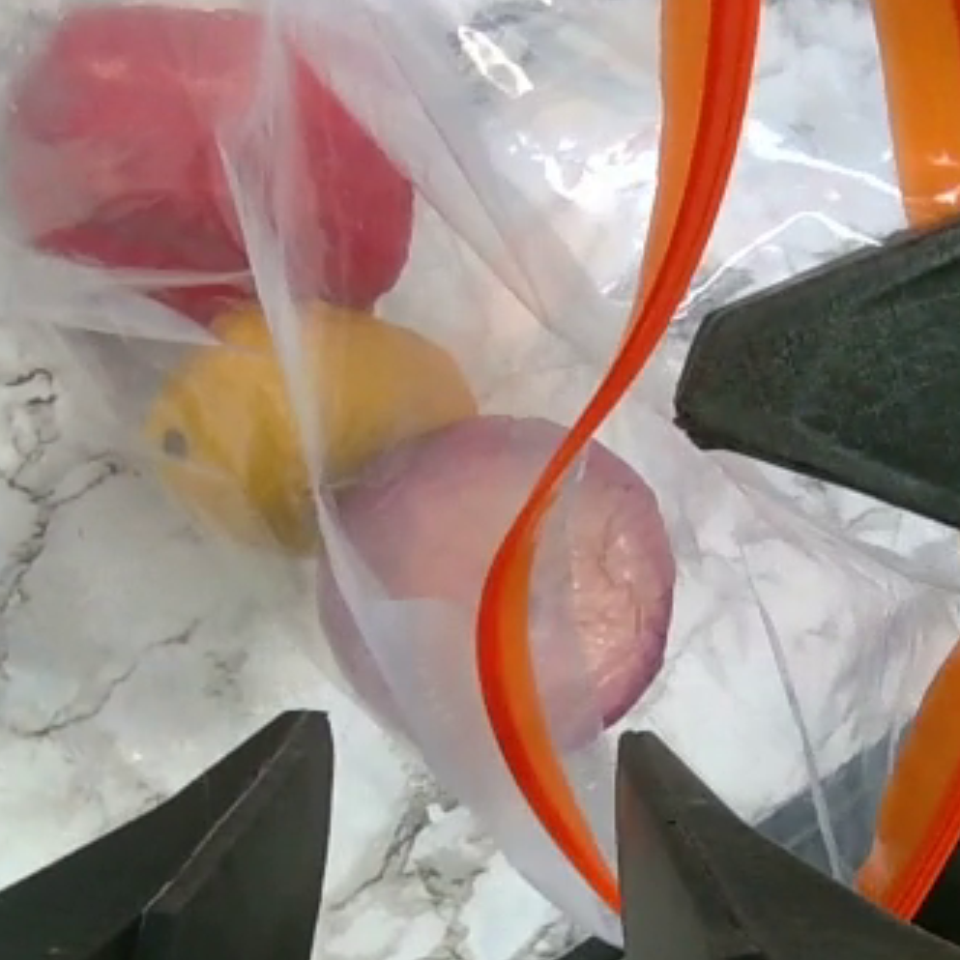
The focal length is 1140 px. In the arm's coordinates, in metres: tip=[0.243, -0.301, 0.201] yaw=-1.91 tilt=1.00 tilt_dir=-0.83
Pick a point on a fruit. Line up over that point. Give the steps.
Fruit: pixel (108, 163)
Going straight down, the gripper lands at: (76, 666)
Error right in the image ≈ 0.005 m
Error up in the image ≈ 0.127 m
Image right, in the arm's axes = (cos(yaw), sin(yaw)) = (cos(-1.91), sin(-1.91)) = (-0.333, -0.943)
Image up, in the arm's axes = (-sin(yaw), cos(yaw)) = (0.943, -0.333)
Move = error right * image right + error up * image up = 0.005 * (-0.333, -0.943) + 0.127 * (0.943, -0.333) = (0.118, -0.047) m
New position = tip + move = (0.243, -0.301) + (0.118, -0.047) = (0.361, -0.348) m
Length of the move = sqrt(0.118^2 + (-0.047)^2) = 0.127 m
Lined up to begin with (within 0.02 m)? 0.127 >= 0.02, so no
